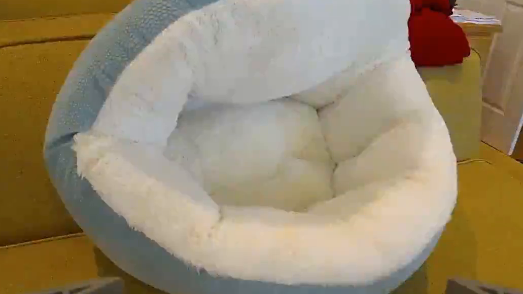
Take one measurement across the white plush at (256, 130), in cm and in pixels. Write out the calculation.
Real span: about 24.5 cm
Endpoints: (215, 1), (305, 283)
Apparent span = sqrt((305 - 215)^2 + (283 - 1)^2) = 296 px
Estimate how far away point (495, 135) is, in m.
2.794
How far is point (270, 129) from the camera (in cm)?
64.5
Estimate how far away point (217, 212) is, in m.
0.415
